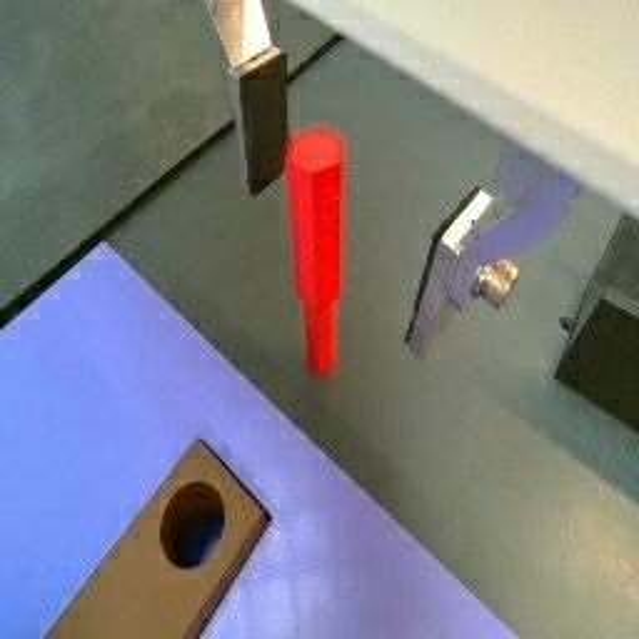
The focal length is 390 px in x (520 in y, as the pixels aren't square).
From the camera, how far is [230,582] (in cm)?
11.5

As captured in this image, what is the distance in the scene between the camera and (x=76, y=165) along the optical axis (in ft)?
0.85

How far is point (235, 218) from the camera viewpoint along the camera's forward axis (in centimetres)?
27.6

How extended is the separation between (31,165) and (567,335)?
0.33 meters

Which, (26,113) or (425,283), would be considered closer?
(425,283)

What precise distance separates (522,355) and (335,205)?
13.4cm

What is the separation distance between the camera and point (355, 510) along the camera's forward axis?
125mm

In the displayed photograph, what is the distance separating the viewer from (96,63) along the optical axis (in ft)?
0.88

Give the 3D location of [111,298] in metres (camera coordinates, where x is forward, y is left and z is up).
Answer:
(0.172, 0.089, 0.008)

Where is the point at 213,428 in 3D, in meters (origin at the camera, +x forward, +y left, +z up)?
(0.140, 0.035, -0.029)

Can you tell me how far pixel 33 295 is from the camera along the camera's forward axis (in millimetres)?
246

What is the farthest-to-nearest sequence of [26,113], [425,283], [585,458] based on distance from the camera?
[26,113] → [585,458] → [425,283]

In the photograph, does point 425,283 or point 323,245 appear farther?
point 323,245

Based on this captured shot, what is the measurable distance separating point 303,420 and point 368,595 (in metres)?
0.09

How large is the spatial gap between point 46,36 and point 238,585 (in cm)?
28.3

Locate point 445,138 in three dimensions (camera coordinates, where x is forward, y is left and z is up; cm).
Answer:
(31.2, -10.7, 11.1)

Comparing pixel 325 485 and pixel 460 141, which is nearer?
pixel 325 485

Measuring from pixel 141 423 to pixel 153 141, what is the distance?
20.1cm

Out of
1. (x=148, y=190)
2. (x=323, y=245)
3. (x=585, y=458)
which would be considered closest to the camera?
(x=323, y=245)

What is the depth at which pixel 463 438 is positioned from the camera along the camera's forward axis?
0.19 meters

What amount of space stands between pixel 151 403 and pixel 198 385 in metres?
0.02

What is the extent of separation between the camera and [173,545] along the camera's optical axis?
0.12m

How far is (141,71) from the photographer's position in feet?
0.93
